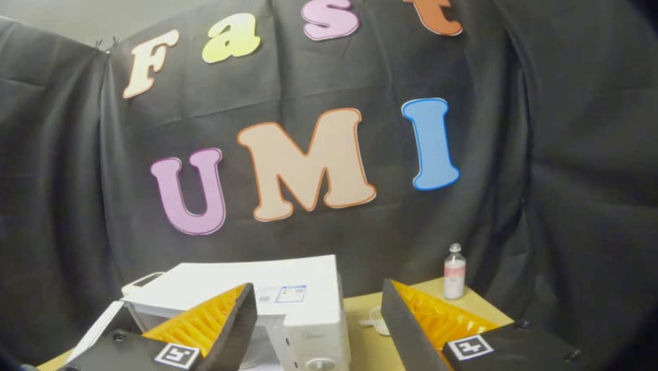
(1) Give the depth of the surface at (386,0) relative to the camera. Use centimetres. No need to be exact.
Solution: approx. 71 centimetres
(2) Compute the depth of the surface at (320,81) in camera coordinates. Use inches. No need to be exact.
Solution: approx. 29 inches
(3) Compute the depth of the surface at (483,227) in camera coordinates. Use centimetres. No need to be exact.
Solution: approx. 79 centimetres
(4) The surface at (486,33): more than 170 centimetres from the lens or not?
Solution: nope
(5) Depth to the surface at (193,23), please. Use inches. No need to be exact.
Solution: approx. 29 inches
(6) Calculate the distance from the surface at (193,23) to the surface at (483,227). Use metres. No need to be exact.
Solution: approx. 1.40 metres
